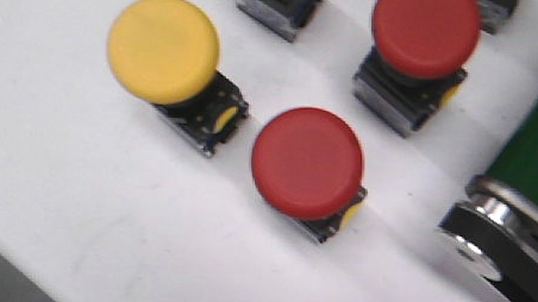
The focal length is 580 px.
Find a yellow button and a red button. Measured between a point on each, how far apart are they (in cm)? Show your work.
Yellow button: at (161, 39), depth ≈ 20.0 cm
Red button: at (307, 163), depth ≈ 19.6 cm
Difference in the image plane ≈ 6.5 cm
Depth difference = 20.0 - 19.6 = 0.4 cm
Total distance = √(difference in the image plane² + depth difference²) = √(6.5² + 0.4²) = 6.5 cm
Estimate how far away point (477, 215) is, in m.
0.196
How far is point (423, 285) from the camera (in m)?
0.261
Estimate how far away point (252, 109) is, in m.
0.274
